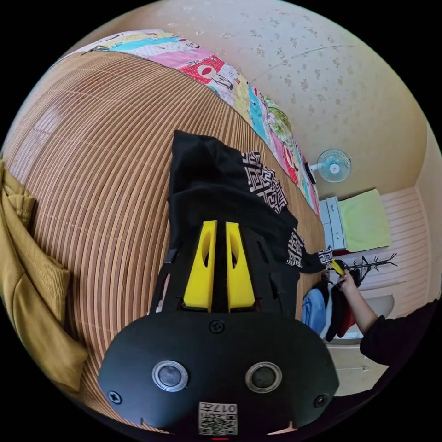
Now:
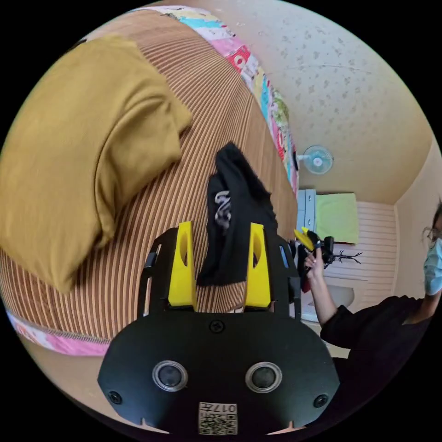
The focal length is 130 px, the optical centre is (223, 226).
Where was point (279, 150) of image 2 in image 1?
[290, 172]
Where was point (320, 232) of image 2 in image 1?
[350, 243]
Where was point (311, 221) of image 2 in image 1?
[339, 233]
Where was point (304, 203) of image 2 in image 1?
[328, 215]
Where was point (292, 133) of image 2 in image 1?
[299, 143]
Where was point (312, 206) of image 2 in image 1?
[337, 216]
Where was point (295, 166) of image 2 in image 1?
[311, 180]
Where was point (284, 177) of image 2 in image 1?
[303, 205]
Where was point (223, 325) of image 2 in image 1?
on the gripper
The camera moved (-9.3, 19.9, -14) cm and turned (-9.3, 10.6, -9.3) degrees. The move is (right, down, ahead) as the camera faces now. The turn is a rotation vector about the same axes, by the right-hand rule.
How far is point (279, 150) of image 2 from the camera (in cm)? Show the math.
In image 1: (290, 172)
Lens distortion: too large to triangulate
Estimated depth ~ 80.4 cm
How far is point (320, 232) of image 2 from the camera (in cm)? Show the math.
In image 1: (350, 243)
Lens distortion: too large to triangulate
Estimated depth ~ 203.5 cm
